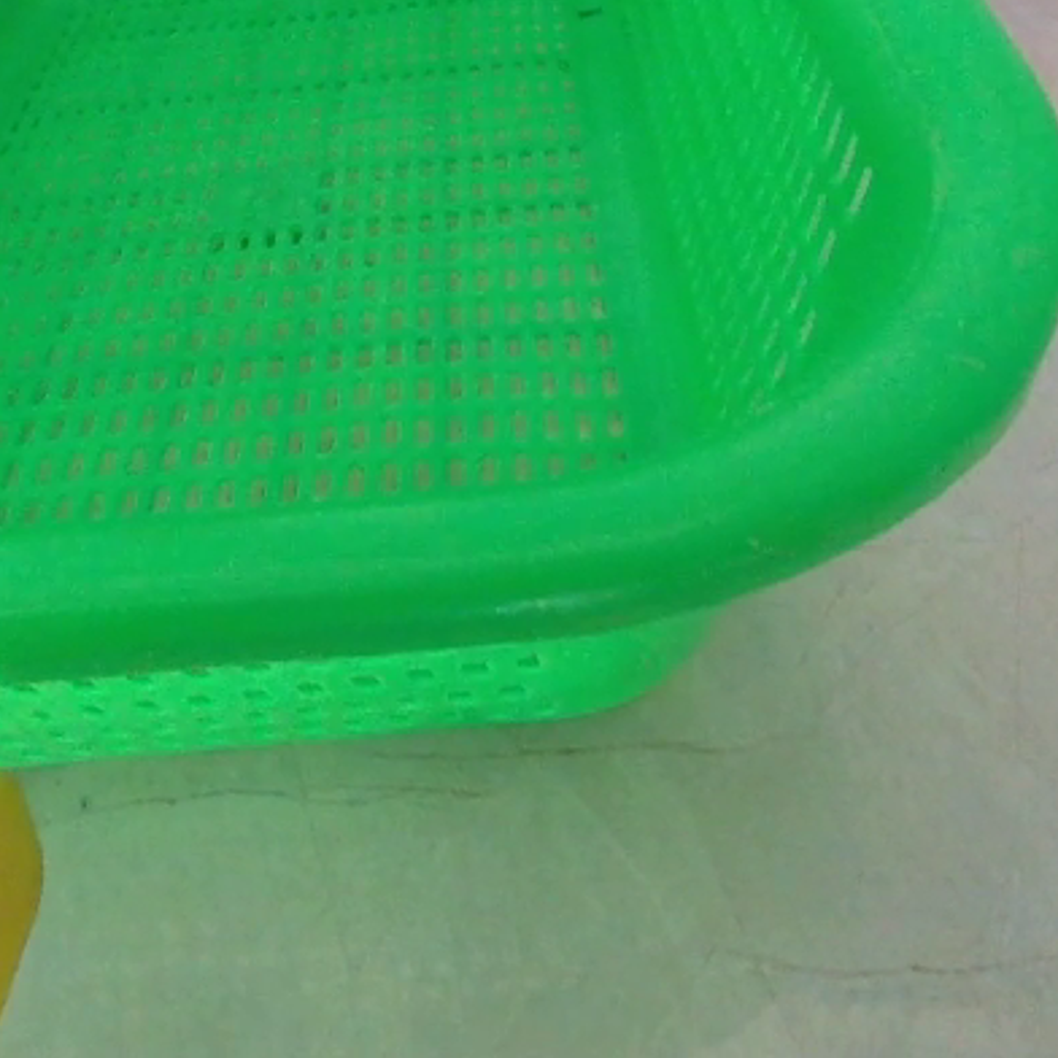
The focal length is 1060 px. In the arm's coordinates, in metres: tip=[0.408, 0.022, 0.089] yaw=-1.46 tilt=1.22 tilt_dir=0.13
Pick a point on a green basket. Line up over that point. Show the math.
Green basket: at (333, 246)
Going straight down, the gripper lands at: (595, 1050)
Error right in the image ≈ -0.059 m
Error up in the image ≈ 0.176 m
Image right, in the arm's axes = (cos(yaw), sin(yaw)) = (cos(-1.46), sin(-1.46)) = (0.111, -0.994)
Image up, in the arm's axes = (-sin(yaw), cos(yaw)) = (0.994, 0.111)
Move = error right · image right + error up · image up = -0.059 · (0.111, -0.994) + 0.176 · (0.994, 0.111) = (0.168, 0.078) m
Target = tip + move = (0.408, 0.022) + (0.168, 0.078) = (0.576, 0.100) m
Distance to move = √(0.168² + 0.078²) = 0.185 m
Lined up already (within 0.02 m)? 0.185 ≥ 0.02, so no
